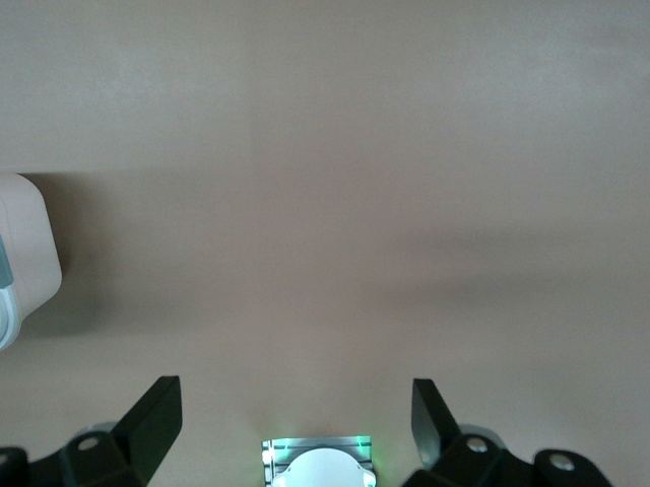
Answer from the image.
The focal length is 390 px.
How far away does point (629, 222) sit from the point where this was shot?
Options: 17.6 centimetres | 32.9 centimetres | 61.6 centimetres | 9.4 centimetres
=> 61.6 centimetres
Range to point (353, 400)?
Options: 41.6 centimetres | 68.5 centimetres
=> 68.5 centimetres
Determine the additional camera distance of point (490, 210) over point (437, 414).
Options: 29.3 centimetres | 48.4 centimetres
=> 48.4 centimetres
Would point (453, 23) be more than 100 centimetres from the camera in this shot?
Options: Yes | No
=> No
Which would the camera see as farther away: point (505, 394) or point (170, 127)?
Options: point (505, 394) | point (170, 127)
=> point (505, 394)
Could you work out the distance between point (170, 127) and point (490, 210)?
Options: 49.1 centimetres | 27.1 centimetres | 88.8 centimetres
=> 49.1 centimetres
